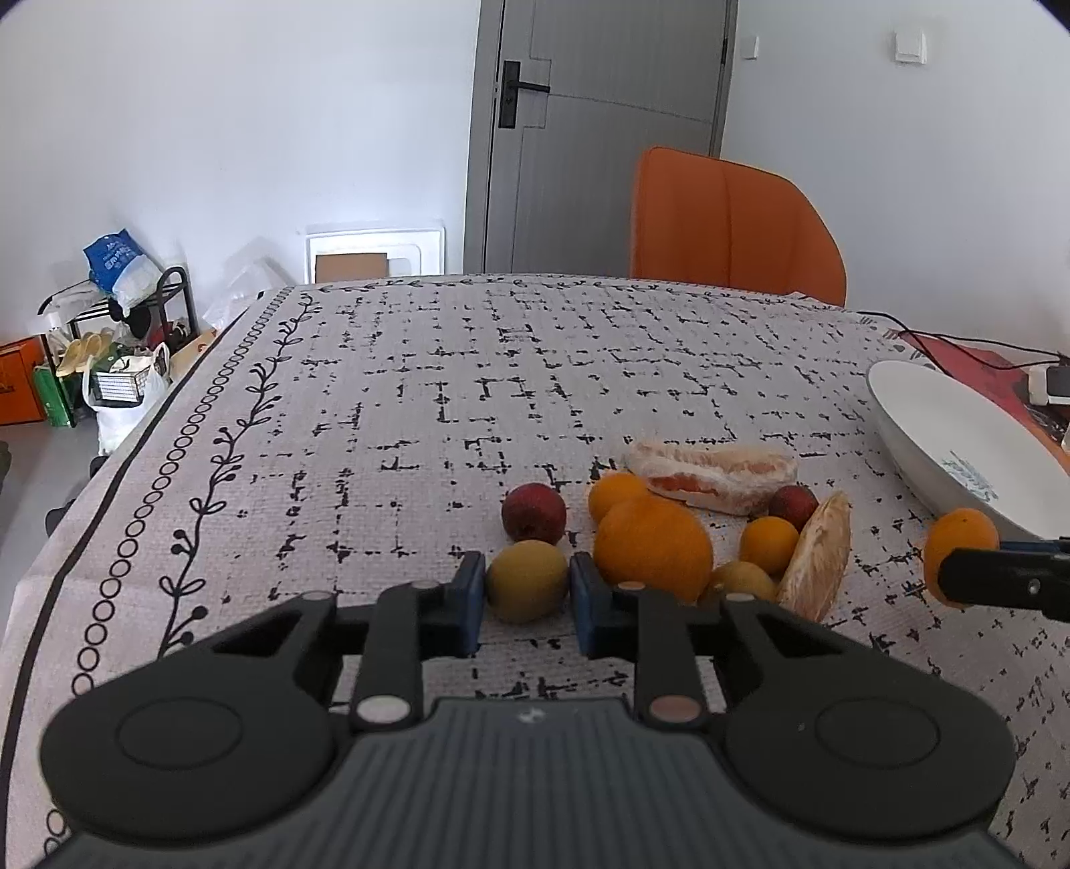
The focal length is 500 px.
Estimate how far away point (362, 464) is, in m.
0.206
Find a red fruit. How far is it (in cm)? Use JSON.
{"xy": [533, 512], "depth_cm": 17.4}
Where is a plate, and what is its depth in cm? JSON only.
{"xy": [950, 455], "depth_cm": 25.9}
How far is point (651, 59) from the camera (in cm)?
124.9
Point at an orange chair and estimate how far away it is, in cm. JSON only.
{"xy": [729, 228], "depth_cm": 74.3}
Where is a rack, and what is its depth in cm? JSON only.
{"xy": [187, 299], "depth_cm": 137.8}
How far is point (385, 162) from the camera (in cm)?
133.9
